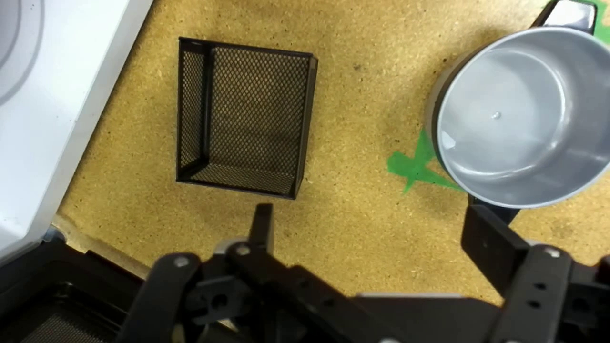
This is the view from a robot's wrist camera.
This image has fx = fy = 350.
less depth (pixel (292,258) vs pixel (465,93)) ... Pixel (465,93)
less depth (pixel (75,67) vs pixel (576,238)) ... Pixel (75,67)
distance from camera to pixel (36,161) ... 29.5 cm
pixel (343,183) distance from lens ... 32.6 cm
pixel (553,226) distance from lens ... 31.6 cm
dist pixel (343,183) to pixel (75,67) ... 23.8 cm
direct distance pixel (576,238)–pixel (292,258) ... 26.1 cm
